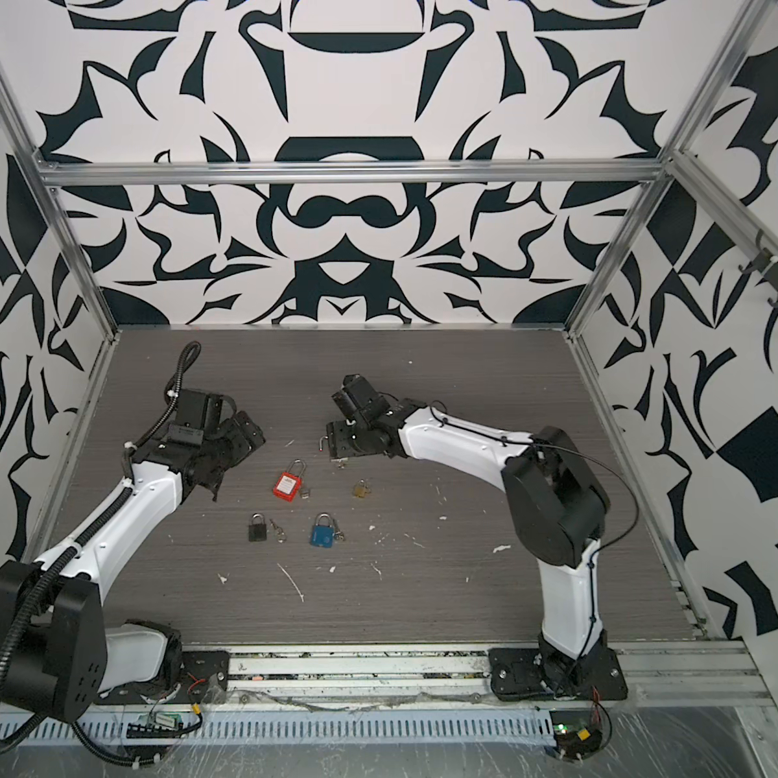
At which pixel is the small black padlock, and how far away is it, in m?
(257, 530), 0.901 m
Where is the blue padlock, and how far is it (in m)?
(323, 533), 0.905 m
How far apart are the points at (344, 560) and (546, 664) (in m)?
0.342
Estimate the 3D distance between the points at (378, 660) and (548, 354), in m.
0.835
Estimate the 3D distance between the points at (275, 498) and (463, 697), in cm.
44.6
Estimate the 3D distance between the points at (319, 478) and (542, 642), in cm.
46.0
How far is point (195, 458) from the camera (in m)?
0.631
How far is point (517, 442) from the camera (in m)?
0.567
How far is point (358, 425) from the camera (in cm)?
82.2
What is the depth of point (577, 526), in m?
0.527
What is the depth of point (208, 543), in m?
0.901
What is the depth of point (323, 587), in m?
0.849
